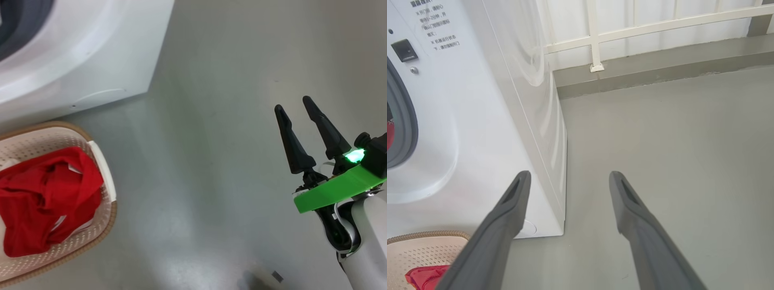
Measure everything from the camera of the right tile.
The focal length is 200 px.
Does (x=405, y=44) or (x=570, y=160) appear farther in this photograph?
(x=570, y=160)

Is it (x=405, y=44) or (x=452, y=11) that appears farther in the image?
(x=405, y=44)

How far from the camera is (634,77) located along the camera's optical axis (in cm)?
90.0

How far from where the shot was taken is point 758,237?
0.41 m

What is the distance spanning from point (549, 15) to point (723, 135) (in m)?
0.78

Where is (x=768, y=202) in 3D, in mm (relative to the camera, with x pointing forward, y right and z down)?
(459, 421, 128)

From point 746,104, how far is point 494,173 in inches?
33.94

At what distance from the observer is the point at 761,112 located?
688 mm

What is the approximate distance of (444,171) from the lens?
0.31 m

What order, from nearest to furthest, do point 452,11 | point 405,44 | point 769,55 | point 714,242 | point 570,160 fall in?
point 452,11 < point 405,44 < point 714,242 < point 570,160 < point 769,55

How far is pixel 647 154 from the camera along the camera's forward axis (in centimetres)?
62.2

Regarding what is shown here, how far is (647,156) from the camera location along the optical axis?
616 mm

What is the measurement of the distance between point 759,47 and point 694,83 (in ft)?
1.10

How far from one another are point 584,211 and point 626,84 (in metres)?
0.64

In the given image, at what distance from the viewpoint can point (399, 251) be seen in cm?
38.2

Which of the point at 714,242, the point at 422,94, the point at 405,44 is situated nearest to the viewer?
the point at 405,44

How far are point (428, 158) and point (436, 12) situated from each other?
228 mm

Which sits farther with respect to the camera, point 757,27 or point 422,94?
point 757,27

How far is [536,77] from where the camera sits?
1.253 ft

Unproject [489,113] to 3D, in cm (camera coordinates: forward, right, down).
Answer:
(22.9, -11.0, -3.9)

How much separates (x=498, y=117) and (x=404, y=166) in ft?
0.75

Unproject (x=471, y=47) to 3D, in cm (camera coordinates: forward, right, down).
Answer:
(18.1, -10.6, -9.6)

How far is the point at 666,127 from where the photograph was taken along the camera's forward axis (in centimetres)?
70.1
